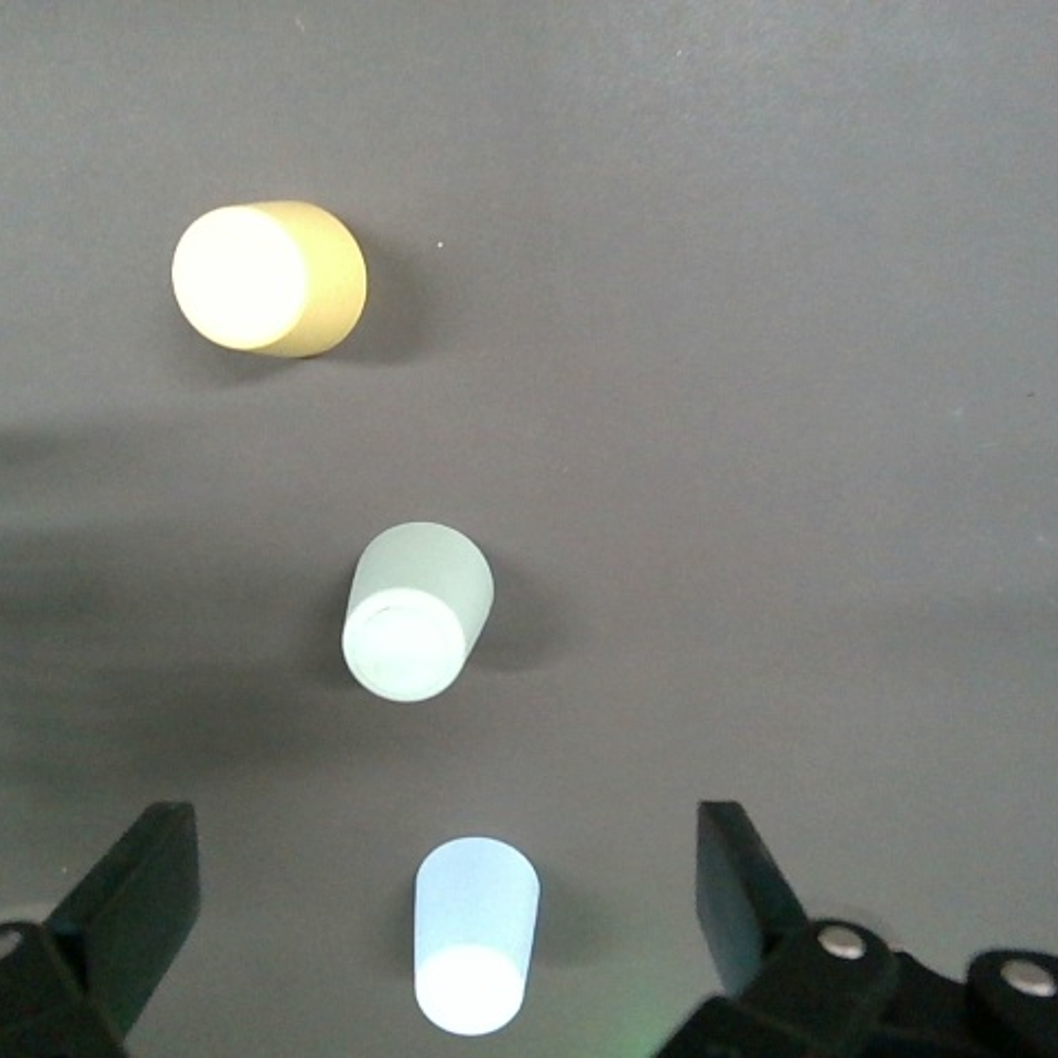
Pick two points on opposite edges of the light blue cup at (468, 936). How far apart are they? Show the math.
Physical span ~ 6.8 cm
Edge pixels: (413, 934), (534, 940)
Apparent span = sqrt((534 - 413)**2 + (940 - 934)**2) = 121 px
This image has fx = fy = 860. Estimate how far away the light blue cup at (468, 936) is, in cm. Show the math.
Depth = focal length * physical span / apparent span = 860 * 6.8 / 121 = 48.3 cm
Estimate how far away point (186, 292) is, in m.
0.352
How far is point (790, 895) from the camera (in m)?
0.119
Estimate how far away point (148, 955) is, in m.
0.131
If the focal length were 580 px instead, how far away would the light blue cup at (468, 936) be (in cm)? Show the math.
Depth = focal length * physical span / apparent span = 580 * 6.8 / 121 = 32.6 cm
